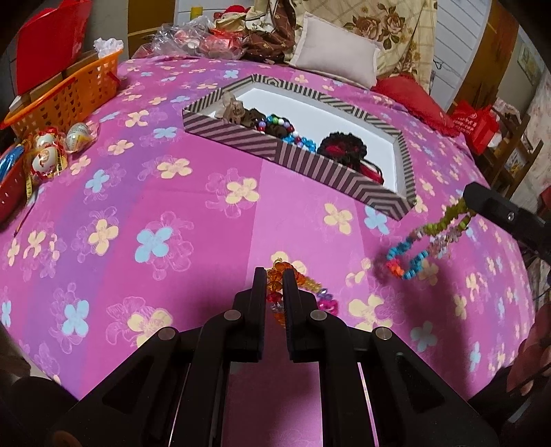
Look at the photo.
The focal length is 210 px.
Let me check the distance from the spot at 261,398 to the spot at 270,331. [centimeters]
Approx. 5.6cm.
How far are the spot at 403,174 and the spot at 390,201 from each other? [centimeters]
Approx. 9.6cm.
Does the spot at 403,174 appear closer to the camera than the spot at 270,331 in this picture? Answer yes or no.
No.
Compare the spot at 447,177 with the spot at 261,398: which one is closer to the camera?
The spot at 261,398.
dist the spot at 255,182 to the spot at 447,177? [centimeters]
Approx. 46.2cm.
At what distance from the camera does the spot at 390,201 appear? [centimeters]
Approx. 22.5cm.
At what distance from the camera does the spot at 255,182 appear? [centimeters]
Approx. 23.5cm.
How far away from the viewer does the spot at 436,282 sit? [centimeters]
Approx. 19.9cm.
